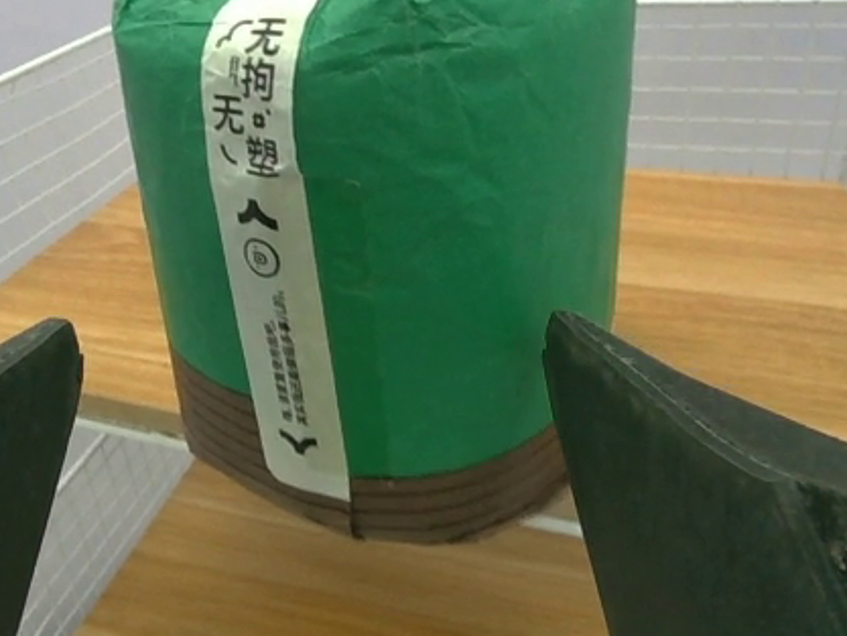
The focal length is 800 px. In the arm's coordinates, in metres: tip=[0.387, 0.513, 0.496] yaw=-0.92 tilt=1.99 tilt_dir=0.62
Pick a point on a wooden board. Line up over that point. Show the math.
Wooden board: pixel (242, 606)
Spot straight below the gripper: (308, 335)
Offset right in the picture: about -0.054 m
Offset up in the picture: about 0.119 m, after correcting for the viewing angle (in raw pixels, the point is below the landing spot)
Picture right, in the arm's axes = (cos(yaw), sin(yaw)) = (cos(-0.92), sin(-0.92)) = (0.606, -0.796)
Picture up, in the arm's axes = (-sin(yaw), cos(yaw)) = (0.796, 0.606)
Move = offset right * picture right + offset up * picture up = -0.054 * (0.606, -0.796) + 0.119 * (0.796, 0.606) = (0.062, 0.115) m
Goal = tip + move = (0.387, 0.513) + (0.062, 0.115) = (0.449, 0.628) m
Length of the move = sqrt(0.062^2 + 0.115^2) = 0.131 m
Already lined up (within 0.02 m)? 0.131 >= 0.02, so no
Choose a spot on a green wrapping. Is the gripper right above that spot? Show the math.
Green wrapping: pixel (464, 74)
Spot straight below the gripper: (308, 335)
Offset right in the picture: about 0.029 m
Offset up in the picture: about -0.006 m, after correcting for the viewing angle (in raw pixels, the point is above the landing spot)
Picture right, in the arm's axes = (cos(yaw), sin(yaw)) = (cos(-0.92), sin(-0.92)) = (0.606, -0.796)
Picture up, in the arm's axes = (-sin(yaw), cos(yaw)) = (0.796, 0.606)
Move = offset right * picture right + offset up * picture up = 0.029 * (0.606, -0.796) + (-0.006) * (0.796, 0.606) = (0.013, -0.027) m
Goal = tip + move = (0.387, 0.513) + (0.013, -0.027) = (0.400, 0.486) m
Length of the move = sqrt(0.013^2 + (-0.027)^2) = 0.030 m
Lined up (within 0.02 m)? 0.030 >= 0.02, so no
